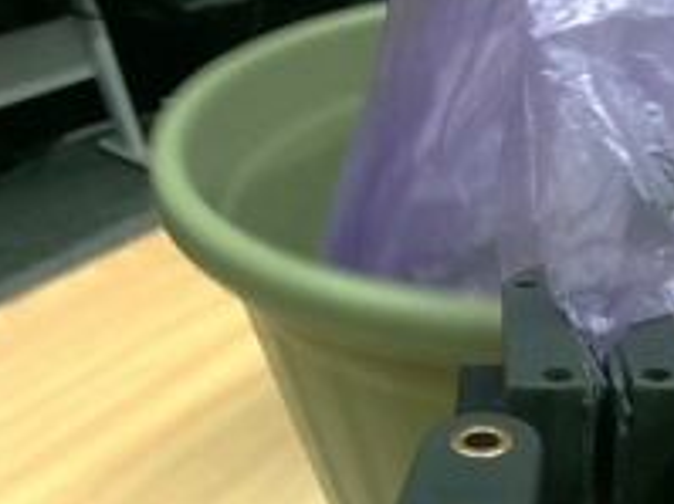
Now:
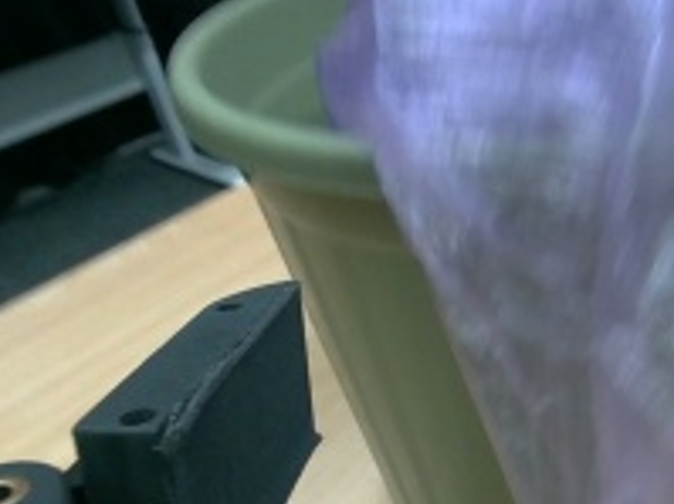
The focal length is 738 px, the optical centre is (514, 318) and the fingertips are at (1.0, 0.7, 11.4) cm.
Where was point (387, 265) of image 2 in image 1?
[391, 401]
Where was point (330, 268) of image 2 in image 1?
[323, 387]
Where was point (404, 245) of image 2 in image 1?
[420, 391]
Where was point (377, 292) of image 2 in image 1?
[375, 418]
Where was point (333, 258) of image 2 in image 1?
[328, 380]
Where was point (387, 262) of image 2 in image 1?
[391, 398]
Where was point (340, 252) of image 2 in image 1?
[337, 377]
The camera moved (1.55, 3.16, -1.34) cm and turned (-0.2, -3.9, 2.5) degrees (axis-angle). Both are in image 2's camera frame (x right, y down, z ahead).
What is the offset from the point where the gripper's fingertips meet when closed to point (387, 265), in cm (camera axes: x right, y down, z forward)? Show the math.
Match in image 1: (391, 401)
Lens distortion: small
Without the rotation = (391, 401) rotated by (0.2, 3.9, -2.5) degrees = (446, 402)
Parallax in y = 402 - 265 = 137 px
Pixels from centre = 402 - 318 = 84 px
Depth = (focal length · move down - pixels from centre · move ahead) / parallax = (738 · 3.16 - 84 · (-1.34)) / 137 = (2332.08 - (-112.56)) / 137 = 2444.64 / 137 = 17.8 cm
Right of the camera = (x - centre x) · depth / focal length = (387 - 514) · 17.8 / 738 = -3.1 cm
Down from the camera = (y - centre y) · depth / focal length = (265 - 318) · 17.8 / 738 = -1.3 cm
From the fingertips = (right, down, depth) - fingertips = (-3.1, -1.3, 17.8) - (1.0, 0.7, 11.4) = (-4.1, -2.0, 6.4) cm
Between the fingers? no
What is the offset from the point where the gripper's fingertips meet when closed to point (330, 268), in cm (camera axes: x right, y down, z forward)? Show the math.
Match in image 1: (323, 387)
Lens distortion: small
Without the rotation = (323, 387) rotated by (0.2, 3.9, -2.5) degrees = (379, 390)
Parallax in y = 390 - 268 = 122 px
Pixels from centre = 390 - 318 = 72 px
Depth = (focal length · move down - pixels from centre · move ahead) / parallax = (738 · 3.16 - 72 · (-1.34)) / 122 = (2332.08 - (-96.48)) / 122 = 2428.56 / 122 = 19.9 cm
Right of the camera = (x - centre x) · depth / focal length = (330 - 514) · 19.9 / 738 = -5.0 cm
Down from the camera = (y - centre y) · depth / focal length = (268 - 318) · 19.9 / 738 = -1.3 cm
From the fingertips = (right, down, depth) - fingertips = (-5.0, -1.3, 19.9) - (1.0, 0.7, 11.4) = (-6.0, -2.0, 8.5) cm
Between the fingers? no
